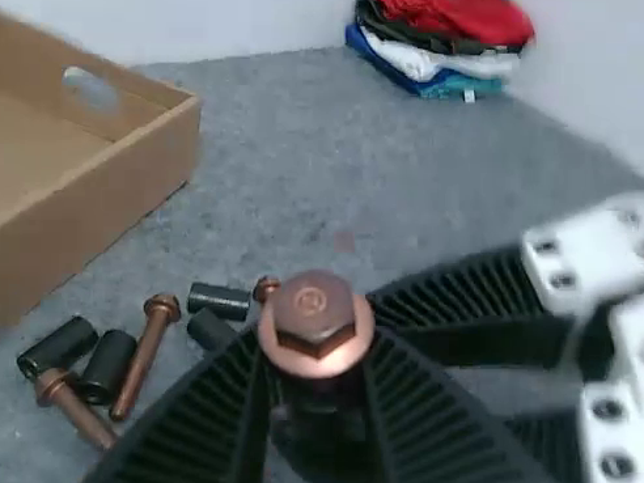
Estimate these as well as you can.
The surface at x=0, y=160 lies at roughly 41.4 centimeters from the camera.
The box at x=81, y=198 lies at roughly 32.8 centimeters from the camera.
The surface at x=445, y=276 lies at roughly 14.8 centimeters from the camera.
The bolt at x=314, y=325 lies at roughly 11.3 centimeters from the camera.
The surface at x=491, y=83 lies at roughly 70.3 centimeters from the camera.
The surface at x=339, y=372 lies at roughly 11.2 centimeters from the camera.
